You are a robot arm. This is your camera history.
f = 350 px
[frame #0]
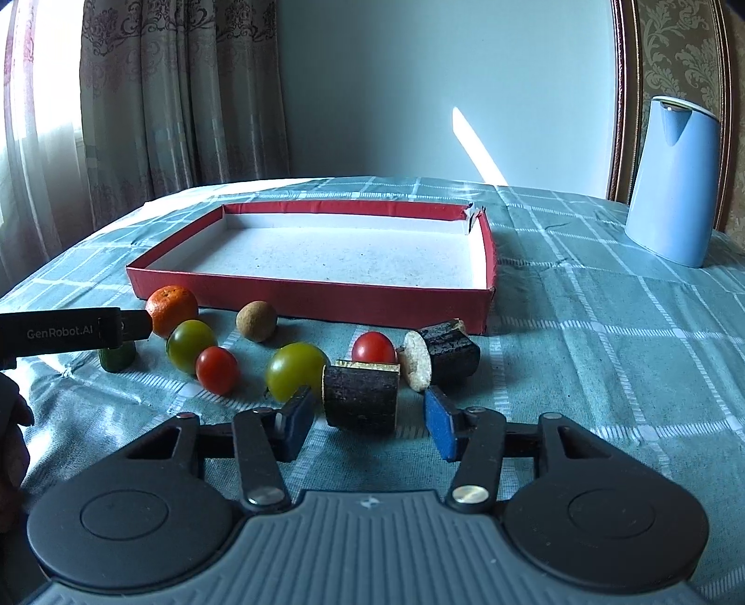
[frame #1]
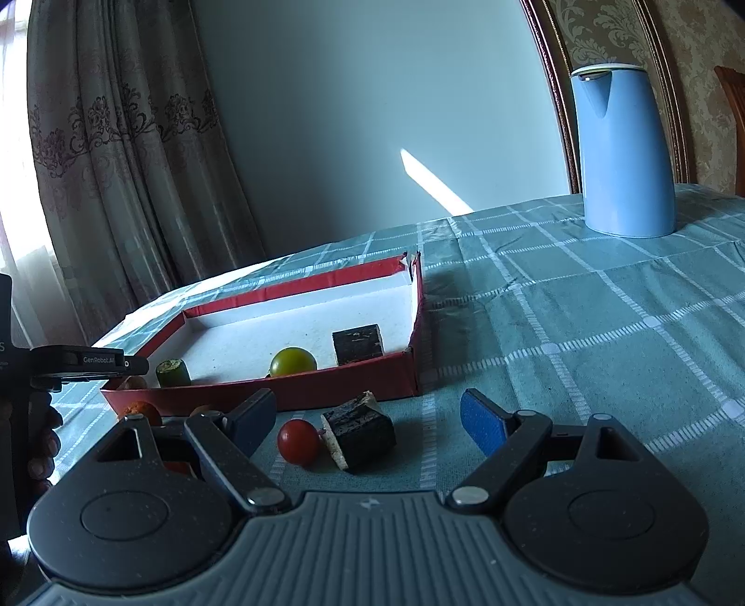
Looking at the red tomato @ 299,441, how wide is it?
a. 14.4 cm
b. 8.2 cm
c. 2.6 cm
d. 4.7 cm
c
